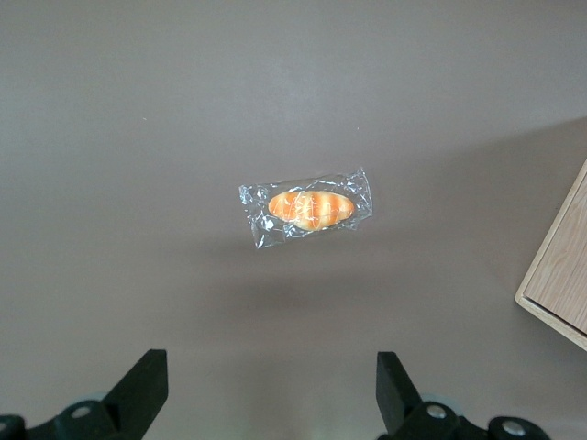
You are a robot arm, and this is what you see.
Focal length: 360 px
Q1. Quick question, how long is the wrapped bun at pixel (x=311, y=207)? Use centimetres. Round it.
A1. ~13cm

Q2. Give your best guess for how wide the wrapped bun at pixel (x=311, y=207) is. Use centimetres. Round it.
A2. ~6cm

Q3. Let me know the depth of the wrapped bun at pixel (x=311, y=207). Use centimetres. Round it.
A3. ~54cm

